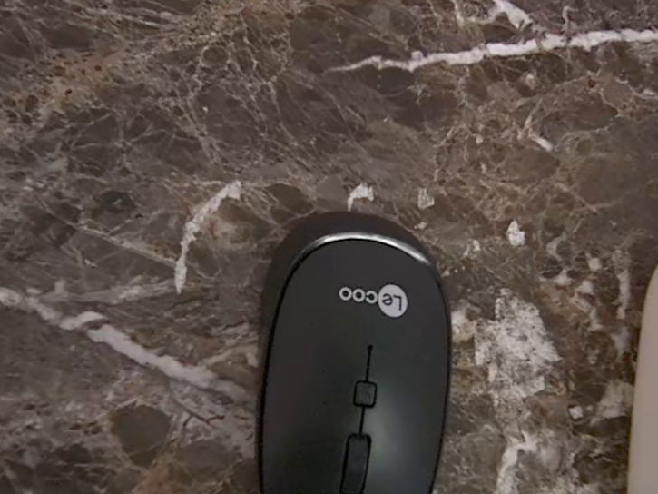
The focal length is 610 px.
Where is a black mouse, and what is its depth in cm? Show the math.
Location: (358, 322)
Edge pixels: (262, 378), (449, 385)
Apparent size = sqrt((449 - 262)**2 + (385 - 378)**2) = 187 px
Real size ~ 5.4 cm
Distance = focal length * real size / apparent size = 610 * 5.4 / 187 = 17.6 cm
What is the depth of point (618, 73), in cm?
26.2
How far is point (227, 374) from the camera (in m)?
0.192
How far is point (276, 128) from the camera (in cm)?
21.5
